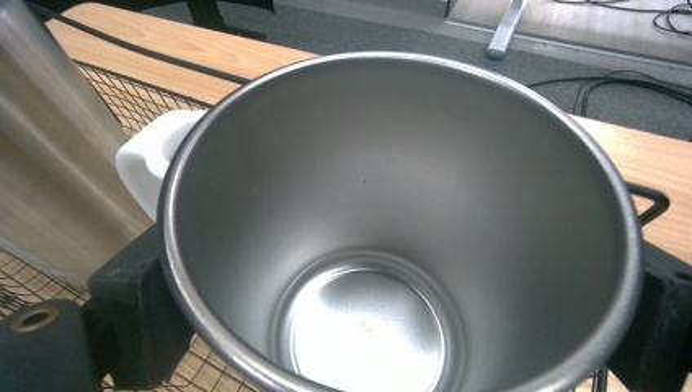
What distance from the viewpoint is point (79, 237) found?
0.196 meters

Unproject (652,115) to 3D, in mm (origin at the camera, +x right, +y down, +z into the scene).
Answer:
(1026, -273, 1172)

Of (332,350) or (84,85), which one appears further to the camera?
(84,85)

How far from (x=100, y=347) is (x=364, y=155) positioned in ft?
0.262

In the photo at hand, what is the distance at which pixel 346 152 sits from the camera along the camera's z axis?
4.29 inches

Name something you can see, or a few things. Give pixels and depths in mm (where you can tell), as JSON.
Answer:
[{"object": "white handle", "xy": [147, 164]}, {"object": "steel cup", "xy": [392, 237], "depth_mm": 130}]

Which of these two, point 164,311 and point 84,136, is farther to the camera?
point 84,136

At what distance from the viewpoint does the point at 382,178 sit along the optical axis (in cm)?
11.6

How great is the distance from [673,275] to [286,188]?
0.089 meters

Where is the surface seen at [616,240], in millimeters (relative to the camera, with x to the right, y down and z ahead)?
(51, 8, 66)

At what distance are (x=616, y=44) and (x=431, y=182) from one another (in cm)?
174.7

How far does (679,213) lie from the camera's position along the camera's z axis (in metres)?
0.246

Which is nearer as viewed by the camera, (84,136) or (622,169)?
(84,136)

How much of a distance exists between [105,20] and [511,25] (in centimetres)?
146.4

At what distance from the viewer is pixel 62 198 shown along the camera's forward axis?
0.587ft

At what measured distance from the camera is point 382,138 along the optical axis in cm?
10.6

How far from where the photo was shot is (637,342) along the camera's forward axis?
0.067 m

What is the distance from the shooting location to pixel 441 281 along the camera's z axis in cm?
12.3
